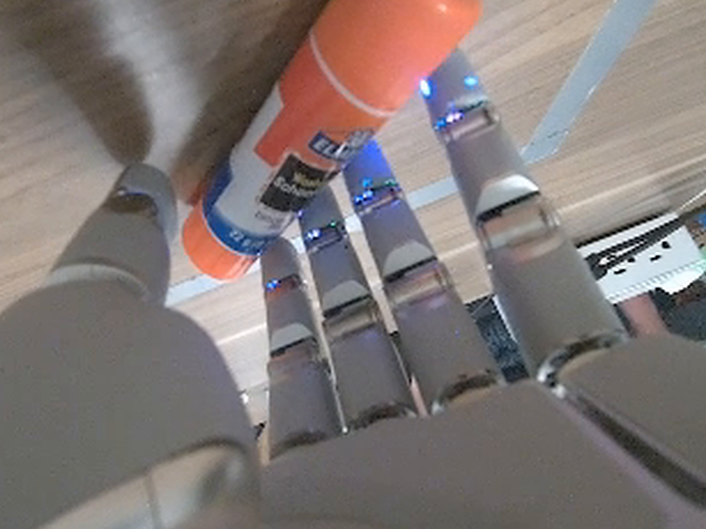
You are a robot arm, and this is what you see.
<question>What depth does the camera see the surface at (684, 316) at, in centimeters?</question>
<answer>Depth: 200.2 centimeters.</answer>
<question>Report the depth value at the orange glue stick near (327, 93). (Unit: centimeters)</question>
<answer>It's about 11.8 centimeters away.</answer>
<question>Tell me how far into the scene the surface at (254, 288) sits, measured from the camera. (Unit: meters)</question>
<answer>About 0.259 meters.</answer>
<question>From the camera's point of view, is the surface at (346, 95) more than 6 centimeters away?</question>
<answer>yep</answer>
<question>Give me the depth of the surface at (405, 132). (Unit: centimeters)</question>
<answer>Approximately 19.0 centimeters.</answer>
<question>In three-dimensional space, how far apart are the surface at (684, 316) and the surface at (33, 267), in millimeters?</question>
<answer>The distance is about 2224 millimeters.</answer>
